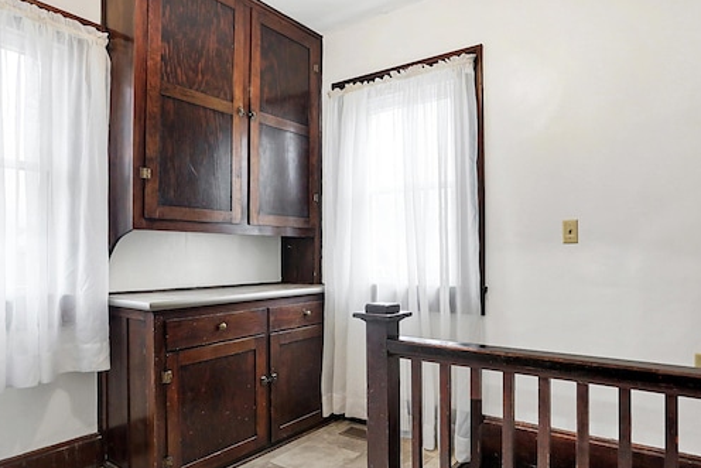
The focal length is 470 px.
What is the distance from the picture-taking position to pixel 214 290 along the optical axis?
2838 millimetres

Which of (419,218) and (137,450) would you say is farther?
(419,218)

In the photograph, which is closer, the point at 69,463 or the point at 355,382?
the point at 69,463

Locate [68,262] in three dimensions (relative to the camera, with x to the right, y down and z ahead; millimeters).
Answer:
(-1296, 133, 2222)

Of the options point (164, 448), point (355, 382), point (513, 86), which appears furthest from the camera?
point (355, 382)

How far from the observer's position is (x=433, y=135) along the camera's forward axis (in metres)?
2.71

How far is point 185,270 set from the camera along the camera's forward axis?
2894 mm

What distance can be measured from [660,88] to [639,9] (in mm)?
390

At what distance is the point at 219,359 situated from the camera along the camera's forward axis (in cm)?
236

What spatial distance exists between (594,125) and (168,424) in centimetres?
244

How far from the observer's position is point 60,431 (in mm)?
2307

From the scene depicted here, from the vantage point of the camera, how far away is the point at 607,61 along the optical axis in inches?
88.2

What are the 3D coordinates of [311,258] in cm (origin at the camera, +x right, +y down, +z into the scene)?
(-26, 17, 325)

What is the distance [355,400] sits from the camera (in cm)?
298

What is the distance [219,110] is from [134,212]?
0.75 meters

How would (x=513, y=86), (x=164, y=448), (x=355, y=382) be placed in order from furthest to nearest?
(x=355, y=382), (x=513, y=86), (x=164, y=448)

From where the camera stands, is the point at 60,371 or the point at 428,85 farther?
the point at 428,85

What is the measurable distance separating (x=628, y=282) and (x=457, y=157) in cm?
106

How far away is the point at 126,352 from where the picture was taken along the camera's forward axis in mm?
2254

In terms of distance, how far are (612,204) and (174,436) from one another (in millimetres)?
2302

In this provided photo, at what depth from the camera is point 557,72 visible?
238 cm

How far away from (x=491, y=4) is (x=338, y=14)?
97 cm

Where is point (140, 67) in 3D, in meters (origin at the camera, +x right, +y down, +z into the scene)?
(-1.00, -0.79, 2.32)
